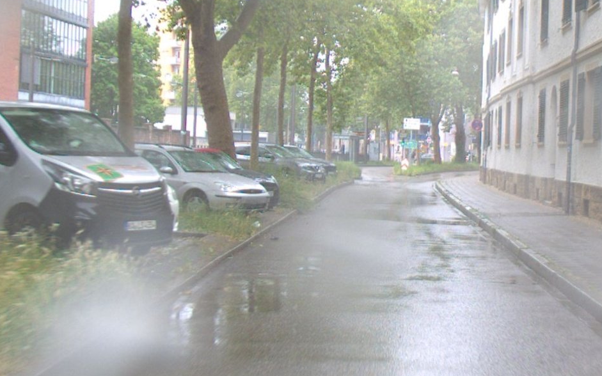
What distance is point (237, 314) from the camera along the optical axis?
30.6 feet

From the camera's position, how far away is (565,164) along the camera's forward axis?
26633 mm

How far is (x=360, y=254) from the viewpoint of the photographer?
48.5 feet

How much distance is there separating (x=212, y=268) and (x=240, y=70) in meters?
31.3

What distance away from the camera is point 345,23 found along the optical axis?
4369 centimetres

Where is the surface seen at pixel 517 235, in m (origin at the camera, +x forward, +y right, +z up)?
(18.22, 3.87, -0.81)

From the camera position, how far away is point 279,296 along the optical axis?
10.4m

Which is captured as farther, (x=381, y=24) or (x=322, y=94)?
(x=322, y=94)

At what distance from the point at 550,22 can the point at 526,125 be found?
183 inches

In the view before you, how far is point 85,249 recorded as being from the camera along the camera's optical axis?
9505 millimetres

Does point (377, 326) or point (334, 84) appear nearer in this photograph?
point (377, 326)

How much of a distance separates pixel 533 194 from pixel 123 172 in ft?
70.3

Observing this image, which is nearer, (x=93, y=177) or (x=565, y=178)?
(x=93, y=177)

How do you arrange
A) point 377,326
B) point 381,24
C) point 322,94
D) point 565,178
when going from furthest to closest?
point 322,94 > point 381,24 > point 565,178 > point 377,326

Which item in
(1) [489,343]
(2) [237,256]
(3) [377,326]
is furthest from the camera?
(2) [237,256]

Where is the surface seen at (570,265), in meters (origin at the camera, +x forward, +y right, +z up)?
(12.83, 3.39, -0.94)

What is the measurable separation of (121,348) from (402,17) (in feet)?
145

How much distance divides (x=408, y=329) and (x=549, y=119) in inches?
876

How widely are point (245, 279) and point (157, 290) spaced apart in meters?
1.49

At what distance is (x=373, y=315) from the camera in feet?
30.5

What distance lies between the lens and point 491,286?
449 inches

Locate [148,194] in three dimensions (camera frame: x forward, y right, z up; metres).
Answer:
(13.22, -1.88, -0.08)

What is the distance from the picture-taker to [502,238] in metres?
19.3
